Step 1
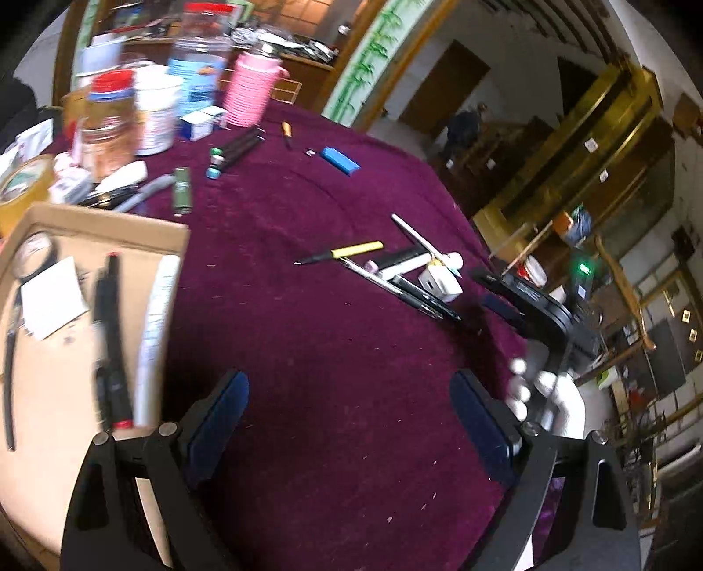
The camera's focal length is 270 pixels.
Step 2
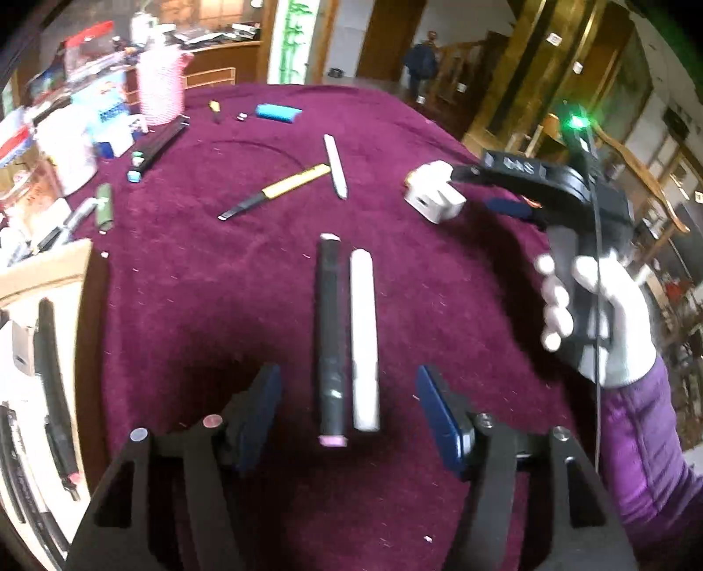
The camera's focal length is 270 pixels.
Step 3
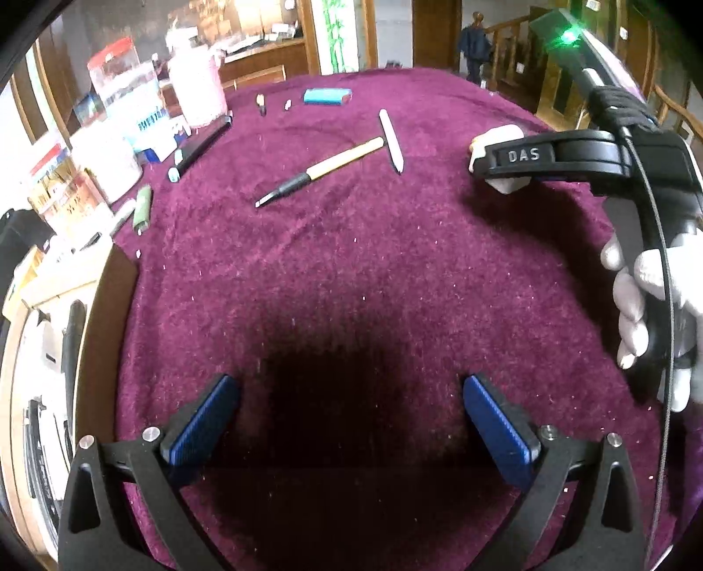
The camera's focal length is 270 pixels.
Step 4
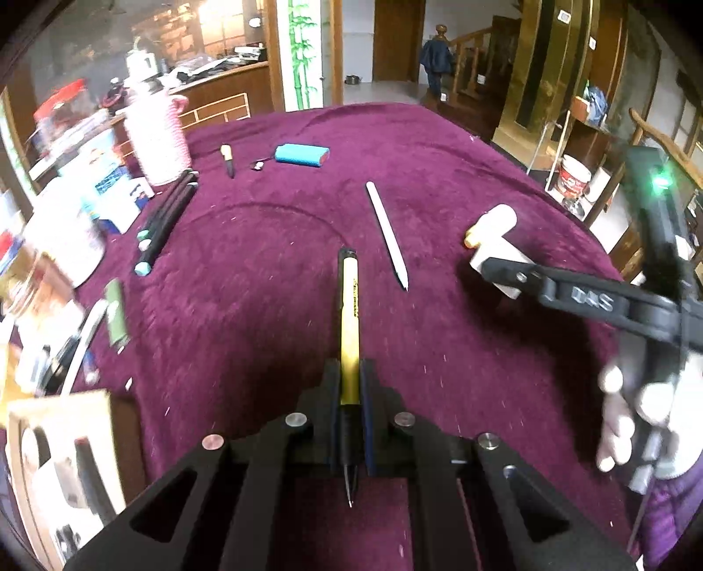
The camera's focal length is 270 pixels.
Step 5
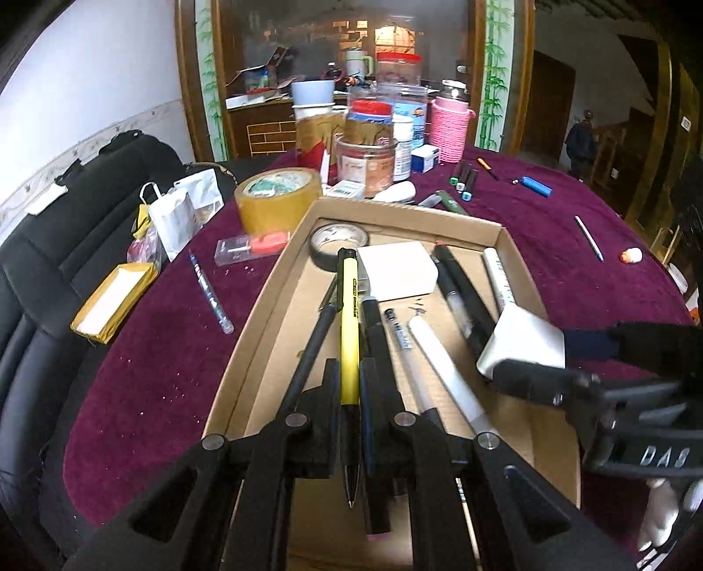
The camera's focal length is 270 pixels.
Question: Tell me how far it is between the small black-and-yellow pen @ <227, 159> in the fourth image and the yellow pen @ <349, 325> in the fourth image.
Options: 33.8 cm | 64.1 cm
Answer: 33.8 cm

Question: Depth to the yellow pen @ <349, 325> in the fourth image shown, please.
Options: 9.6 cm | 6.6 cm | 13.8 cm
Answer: 13.8 cm

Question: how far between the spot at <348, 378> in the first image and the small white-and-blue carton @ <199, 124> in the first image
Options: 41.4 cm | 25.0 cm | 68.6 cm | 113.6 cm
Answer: 41.4 cm

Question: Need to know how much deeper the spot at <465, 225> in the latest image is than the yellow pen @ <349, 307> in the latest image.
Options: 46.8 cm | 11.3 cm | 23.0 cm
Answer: 11.3 cm

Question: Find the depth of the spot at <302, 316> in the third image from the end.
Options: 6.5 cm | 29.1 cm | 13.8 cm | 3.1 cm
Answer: 13.8 cm

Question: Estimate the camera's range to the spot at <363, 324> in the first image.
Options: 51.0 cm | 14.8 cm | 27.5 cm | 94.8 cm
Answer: 27.5 cm

